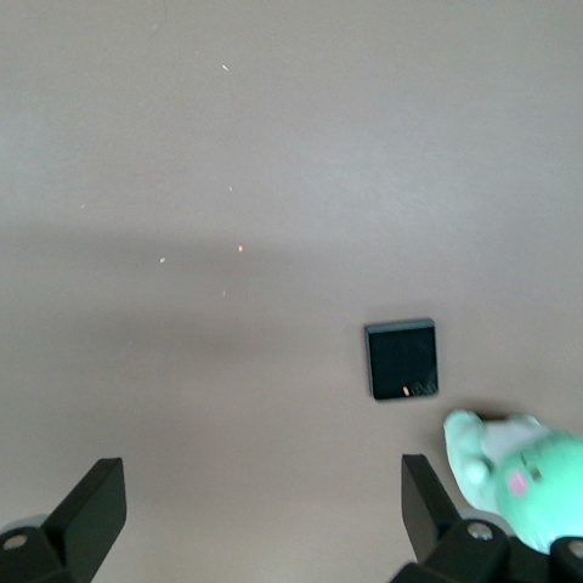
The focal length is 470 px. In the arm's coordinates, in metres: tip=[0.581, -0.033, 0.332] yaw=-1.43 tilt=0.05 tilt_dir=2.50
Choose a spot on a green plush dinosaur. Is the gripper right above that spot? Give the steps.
Green plush dinosaur: pixel (549, 480)
Going straight down, the gripper lands at: (292, 301)
Error right in the picture ≈ 0.201 m
Error up in the picture ≈ -0.114 m
Picture right, in the arm's axes = (cos(yaw), sin(yaw)) = (cos(-1.43), sin(-1.43)) = (0.140, -0.990)
Picture up, in the arm's axes = (-sin(yaw), cos(yaw)) = (0.990, 0.140)
Move = error right * picture right + error up * picture up = 0.201 * (0.140, -0.990) + (-0.114) * (0.990, 0.140) = (-0.085, -0.215) m
Target = tip + move = (0.581, -0.033) + (-0.085, -0.215) = (0.496, -0.248) m
Distance to move = sqrt((-0.085)^2 + (-0.215)^2) = 0.231 m
Lined up (within 0.02 m)? 0.231 >= 0.02, so no
